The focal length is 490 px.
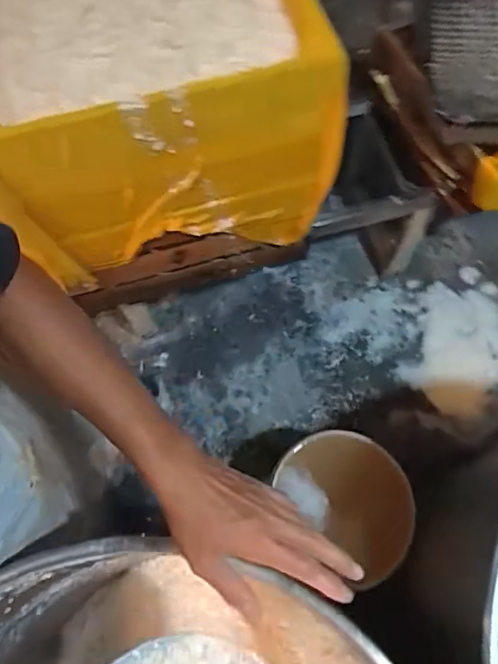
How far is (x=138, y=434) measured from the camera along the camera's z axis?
44.2 cm

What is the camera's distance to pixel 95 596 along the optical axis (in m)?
1.141

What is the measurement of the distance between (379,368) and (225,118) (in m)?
1.000

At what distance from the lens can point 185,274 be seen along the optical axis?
41.74 inches

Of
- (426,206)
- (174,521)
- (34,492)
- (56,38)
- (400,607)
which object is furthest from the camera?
(426,206)

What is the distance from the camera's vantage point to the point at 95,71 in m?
0.700

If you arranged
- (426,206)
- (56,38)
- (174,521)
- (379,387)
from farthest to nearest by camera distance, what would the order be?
(379,387) > (426,206) > (56,38) > (174,521)

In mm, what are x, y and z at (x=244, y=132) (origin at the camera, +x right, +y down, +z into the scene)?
(-7, -316, 756)

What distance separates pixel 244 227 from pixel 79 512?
0.609m

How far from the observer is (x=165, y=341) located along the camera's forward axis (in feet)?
5.142

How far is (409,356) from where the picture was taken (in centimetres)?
152.8

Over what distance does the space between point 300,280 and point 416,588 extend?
91.8 centimetres

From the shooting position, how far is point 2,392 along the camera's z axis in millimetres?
686

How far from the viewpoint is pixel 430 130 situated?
1120 mm

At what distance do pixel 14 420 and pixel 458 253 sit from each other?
1.430 metres

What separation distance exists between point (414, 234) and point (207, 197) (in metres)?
0.698

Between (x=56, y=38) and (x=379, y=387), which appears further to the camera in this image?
(x=379, y=387)

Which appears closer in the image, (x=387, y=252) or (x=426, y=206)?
(x=426, y=206)

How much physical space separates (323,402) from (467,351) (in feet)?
1.564

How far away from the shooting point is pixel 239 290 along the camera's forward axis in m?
1.616

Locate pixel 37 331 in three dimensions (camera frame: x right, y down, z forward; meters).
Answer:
(-0.183, -0.001, 0.423)

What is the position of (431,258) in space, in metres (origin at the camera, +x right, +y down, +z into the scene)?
(0.602, -0.244, 1.600)

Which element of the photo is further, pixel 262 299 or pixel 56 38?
pixel 262 299
